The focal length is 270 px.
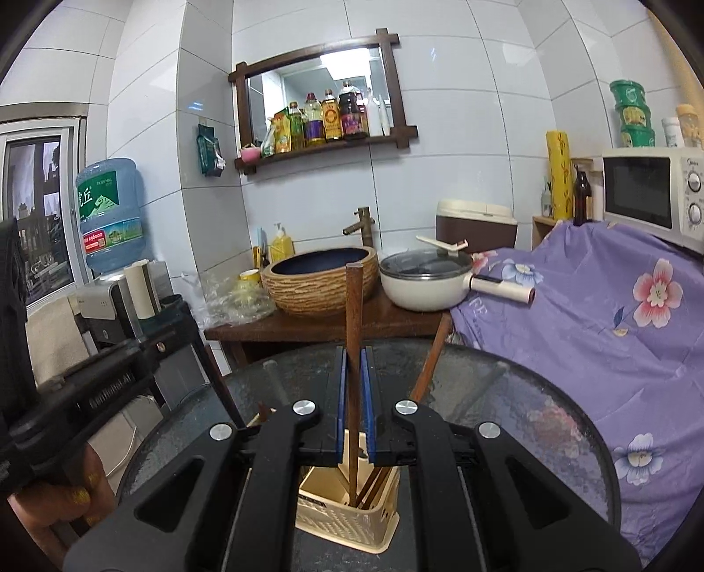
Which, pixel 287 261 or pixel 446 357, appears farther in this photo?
pixel 287 261

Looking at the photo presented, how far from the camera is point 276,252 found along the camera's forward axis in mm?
1107

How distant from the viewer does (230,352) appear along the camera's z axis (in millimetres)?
932

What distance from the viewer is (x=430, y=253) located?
2.762 ft

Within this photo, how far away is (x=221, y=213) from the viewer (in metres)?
0.980

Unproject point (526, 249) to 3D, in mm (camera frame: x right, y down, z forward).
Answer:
(783, -155, 1032)

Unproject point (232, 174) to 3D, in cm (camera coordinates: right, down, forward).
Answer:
(-52.5, -48.6, 104.4)

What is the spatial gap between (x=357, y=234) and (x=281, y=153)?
0.459 m

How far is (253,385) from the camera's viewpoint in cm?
53.4

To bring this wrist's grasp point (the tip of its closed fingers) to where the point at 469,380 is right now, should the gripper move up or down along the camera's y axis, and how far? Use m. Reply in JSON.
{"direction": "down", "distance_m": 0.145}

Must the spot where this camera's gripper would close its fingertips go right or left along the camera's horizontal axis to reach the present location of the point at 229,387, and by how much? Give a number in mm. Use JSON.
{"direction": "left", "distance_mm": 272}

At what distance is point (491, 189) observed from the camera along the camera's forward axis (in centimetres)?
97.8

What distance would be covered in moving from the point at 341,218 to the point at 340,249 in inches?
5.95

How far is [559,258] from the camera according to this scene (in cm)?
70.2

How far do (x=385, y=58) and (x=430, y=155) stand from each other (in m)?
0.471

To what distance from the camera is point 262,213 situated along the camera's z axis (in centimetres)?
114.7

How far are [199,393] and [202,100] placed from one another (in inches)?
41.10

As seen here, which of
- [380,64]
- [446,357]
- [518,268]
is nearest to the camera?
[446,357]

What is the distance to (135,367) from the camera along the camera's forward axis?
0.086 m

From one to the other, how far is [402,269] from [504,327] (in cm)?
32.7

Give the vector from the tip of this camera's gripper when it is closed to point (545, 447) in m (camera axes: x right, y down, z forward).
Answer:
(0.278, 0.199, 0.131)

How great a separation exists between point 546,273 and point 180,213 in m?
1.163

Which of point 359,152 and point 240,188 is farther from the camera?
point 240,188

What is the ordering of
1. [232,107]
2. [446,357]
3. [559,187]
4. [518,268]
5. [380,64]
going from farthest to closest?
[232,107], [380,64], [559,187], [518,268], [446,357]

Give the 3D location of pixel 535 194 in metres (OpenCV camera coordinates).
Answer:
(0.809, -0.396, 0.945)

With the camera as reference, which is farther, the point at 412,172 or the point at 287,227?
the point at 287,227

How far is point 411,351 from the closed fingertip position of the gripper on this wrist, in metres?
0.492
